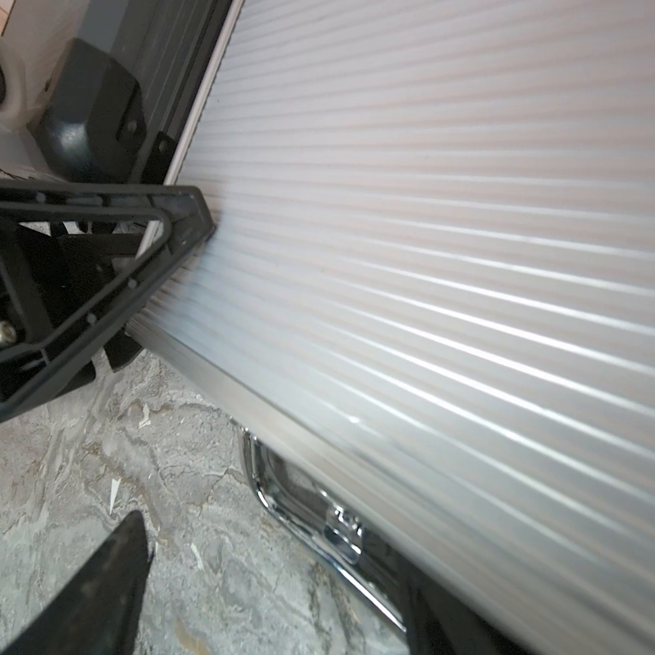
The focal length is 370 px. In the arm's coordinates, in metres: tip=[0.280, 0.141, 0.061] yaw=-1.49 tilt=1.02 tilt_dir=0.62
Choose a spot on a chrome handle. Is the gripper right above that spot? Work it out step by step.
Chrome handle: pixel (298, 513)
Spot straight below the gripper: (276, 533)
Gap right in the picture: about -0.029 m, after correcting for the viewing angle (in raw pixels, the point is right of the landing spot)
Gap up in the picture: about -0.001 m
Picture right, in the arm's axes = (cos(yaw), sin(yaw)) = (cos(-1.49), sin(-1.49)) = (0.081, -0.997)
Picture up, in the arm's axes = (-sin(yaw), cos(yaw)) = (0.997, 0.081)
Move = gap right * picture right + gap up * picture up = -0.029 * (0.081, -0.997) + (-0.001) * (0.997, 0.081) = (-0.003, 0.029) m
New position = tip + move = (0.280, 0.141) + (-0.003, 0.029) = (0.277, 0.170) m
Length of the move = sqrt((-0.003)^2 + 0.029^2) = 0.029 m
Lined up (within 0.02 m)? 0.029 >= 0.02, so no
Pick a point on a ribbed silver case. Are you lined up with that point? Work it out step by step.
Ribbed silver case: pixel (508, 227)
Spot straight below the gripper: (276, 533)
Gap right in the picture: about 0.064 m
Gap up in the picture: about 0.055 m
Picture right, in the arm's axes = (cos(yaw), sin(yaw)) = (cos(-1.49), sin(-1.49)) = (0.081, -0.997)
Picture up, in the arm's axes = (-sin(yaw), cos(yaw)) = (0.997, 0.081)
Move = gap right * picture right + gap up * picture up = 0.064 * (0.081, -0.997) + 0.055 * (0.997, 0.081) = (0.060, -0.059) m
New position = tip + move = (0.280, 0.141) + (0.060, -0.059) = (0.340, 0.082) m
Length of the move = sqrt(0.060^2 + (-0.059)^2) = 0.084 m
Lined up (within 0.02 m)? 0.084 >= 0.02, so no
